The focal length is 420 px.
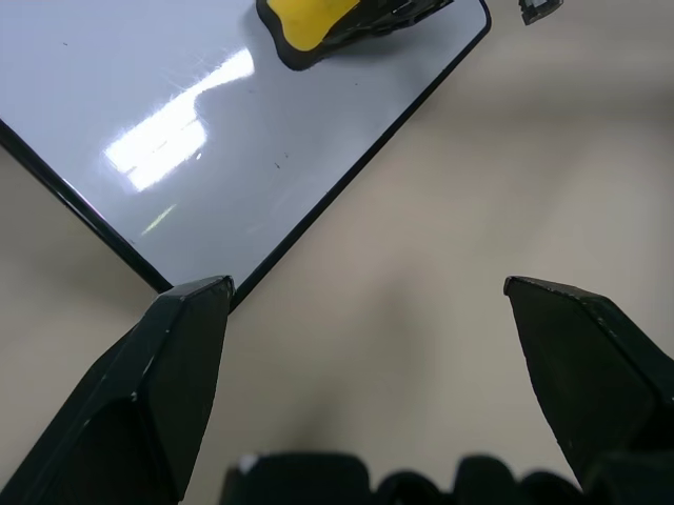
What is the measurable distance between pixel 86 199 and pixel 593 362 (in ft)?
0.448

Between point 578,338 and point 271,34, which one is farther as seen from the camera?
point 271,34

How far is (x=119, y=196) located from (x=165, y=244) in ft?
0.068

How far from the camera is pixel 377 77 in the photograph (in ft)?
0.651

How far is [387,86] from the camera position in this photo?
0.662ft

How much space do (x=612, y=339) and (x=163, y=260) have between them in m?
0.123

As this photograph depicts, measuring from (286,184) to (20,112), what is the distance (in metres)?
0.087

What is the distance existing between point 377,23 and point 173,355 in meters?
0.155

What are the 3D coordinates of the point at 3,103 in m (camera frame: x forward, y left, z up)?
(0.115, 0.094, 0.042)

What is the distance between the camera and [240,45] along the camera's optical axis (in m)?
0.162

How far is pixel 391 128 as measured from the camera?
203mm

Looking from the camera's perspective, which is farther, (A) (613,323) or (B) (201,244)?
(B) (201,244)

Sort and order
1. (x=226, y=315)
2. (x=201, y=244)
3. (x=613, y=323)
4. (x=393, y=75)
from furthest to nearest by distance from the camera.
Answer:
(x=393, y=75) > (x=201, y=244) > (x=226, y=315) > (x=613, y=323)

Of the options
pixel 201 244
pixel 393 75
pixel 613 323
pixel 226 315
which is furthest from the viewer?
pixel 393 75

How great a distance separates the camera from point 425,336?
0.164 metres

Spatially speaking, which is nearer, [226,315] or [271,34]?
[226,315]

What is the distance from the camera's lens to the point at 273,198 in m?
0.162

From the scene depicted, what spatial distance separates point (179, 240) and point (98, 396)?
0.088m

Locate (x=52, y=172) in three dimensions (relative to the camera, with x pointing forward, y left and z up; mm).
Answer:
(121, 84, 24)

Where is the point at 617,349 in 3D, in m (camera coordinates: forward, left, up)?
(0.066, -0.045, -0.015)

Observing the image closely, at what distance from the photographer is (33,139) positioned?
0.119m

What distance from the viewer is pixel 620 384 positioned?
64 millimetres

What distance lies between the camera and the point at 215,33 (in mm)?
156
